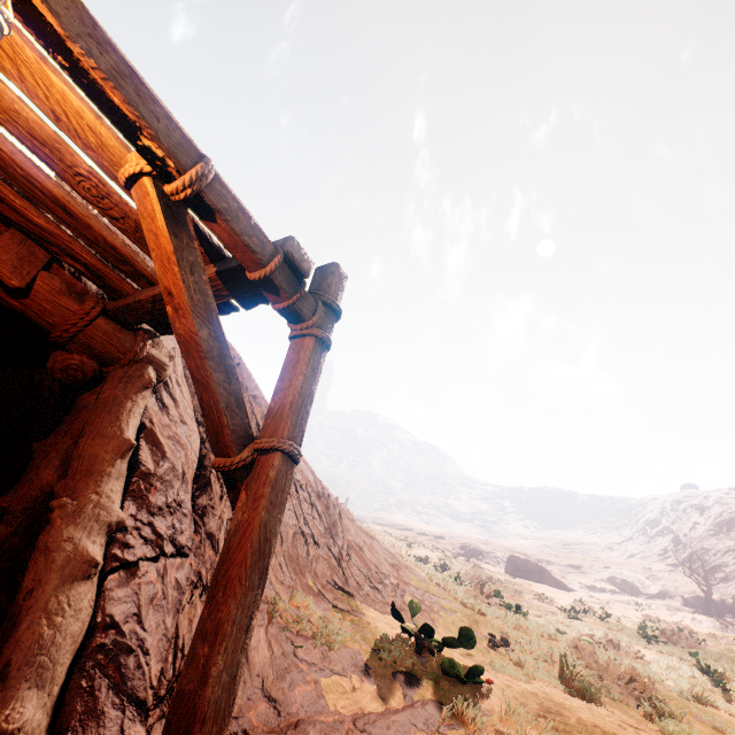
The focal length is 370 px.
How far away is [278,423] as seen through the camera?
2412mm

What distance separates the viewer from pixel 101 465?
2.97m

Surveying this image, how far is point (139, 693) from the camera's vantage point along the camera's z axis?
2.57 meters

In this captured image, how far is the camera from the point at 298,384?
2521 mm

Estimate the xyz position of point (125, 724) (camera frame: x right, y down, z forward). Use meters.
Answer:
(-1.58, 2.33, 2.40)

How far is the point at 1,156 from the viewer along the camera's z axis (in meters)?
2.50

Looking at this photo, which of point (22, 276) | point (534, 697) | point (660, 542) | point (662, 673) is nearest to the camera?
point (22, 276)

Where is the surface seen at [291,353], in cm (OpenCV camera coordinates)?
(-56, -11, 271)

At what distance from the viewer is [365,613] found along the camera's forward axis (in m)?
5.03

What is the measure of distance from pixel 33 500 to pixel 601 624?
72.7 feet

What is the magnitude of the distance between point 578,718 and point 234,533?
4.07 metres

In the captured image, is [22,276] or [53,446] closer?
[22,276]

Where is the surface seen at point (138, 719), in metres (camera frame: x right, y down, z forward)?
(-1.55, 2.39, 2.49)

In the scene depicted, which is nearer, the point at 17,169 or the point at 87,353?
the point at 17,169

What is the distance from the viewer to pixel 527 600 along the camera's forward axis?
22062 mm

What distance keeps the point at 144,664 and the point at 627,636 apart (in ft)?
67.7

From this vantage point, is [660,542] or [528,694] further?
[660,542]

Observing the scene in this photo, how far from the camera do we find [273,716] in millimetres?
3004

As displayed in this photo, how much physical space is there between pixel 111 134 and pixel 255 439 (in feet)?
6.75

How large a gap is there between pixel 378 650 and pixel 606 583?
5955 cm

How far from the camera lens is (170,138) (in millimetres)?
1859

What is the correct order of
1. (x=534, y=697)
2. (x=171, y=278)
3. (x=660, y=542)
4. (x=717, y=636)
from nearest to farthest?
(x=171, y=278)
(x=534, y=697)
(x=717, y=636)
(x=660, y=542)

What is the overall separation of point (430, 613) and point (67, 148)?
7.61 metres
